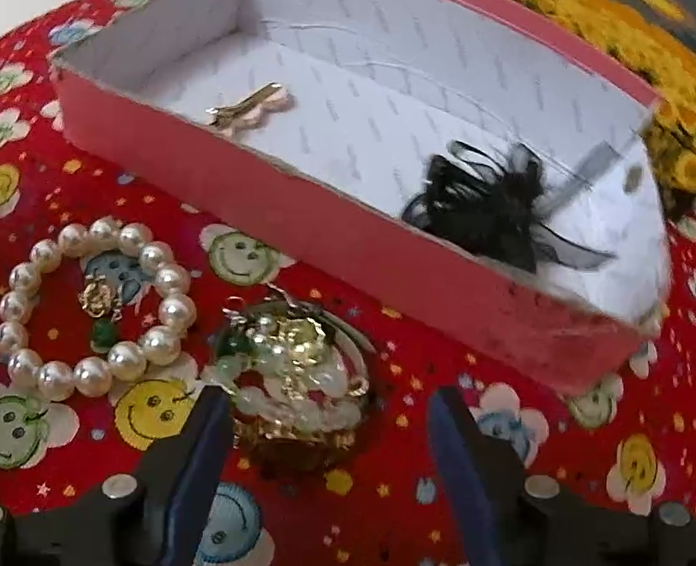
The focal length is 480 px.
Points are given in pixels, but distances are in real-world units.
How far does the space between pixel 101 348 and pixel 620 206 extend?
27.0 centimetres

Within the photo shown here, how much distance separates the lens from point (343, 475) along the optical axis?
14.8 centimetres

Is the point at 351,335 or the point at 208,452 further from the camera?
the point at 351,335

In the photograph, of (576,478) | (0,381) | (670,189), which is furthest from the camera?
(670,189)

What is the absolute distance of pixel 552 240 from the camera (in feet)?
0.77

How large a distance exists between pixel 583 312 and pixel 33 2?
69.2cm

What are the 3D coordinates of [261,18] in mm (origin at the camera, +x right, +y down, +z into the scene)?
(-59, -184, 290)

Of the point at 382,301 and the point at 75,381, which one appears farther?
the point at 382,301

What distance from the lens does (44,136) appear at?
200 mm

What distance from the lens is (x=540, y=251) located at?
22.7cm

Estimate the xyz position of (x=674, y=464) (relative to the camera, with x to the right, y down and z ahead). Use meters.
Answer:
(0.157, 0.087, 0.176)

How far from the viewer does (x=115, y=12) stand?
291 millimetres

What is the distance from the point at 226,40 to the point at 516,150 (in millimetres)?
211

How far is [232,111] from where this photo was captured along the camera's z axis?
22.1cm

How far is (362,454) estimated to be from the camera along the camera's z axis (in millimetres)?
154

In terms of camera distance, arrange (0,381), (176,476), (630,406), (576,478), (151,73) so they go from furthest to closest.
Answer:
(151,73), (630,406), (576,478), (0,381), (176,476)

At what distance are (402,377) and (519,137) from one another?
191 mm

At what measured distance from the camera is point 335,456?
0.462 ft

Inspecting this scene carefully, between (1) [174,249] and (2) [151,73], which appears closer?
(1) [174,249]

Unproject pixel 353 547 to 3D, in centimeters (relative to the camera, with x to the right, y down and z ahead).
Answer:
(0.2, 8.3, 13.3)

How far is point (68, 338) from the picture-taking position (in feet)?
0.49

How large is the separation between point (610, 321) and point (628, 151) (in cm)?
15.5

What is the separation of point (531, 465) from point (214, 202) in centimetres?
16.3
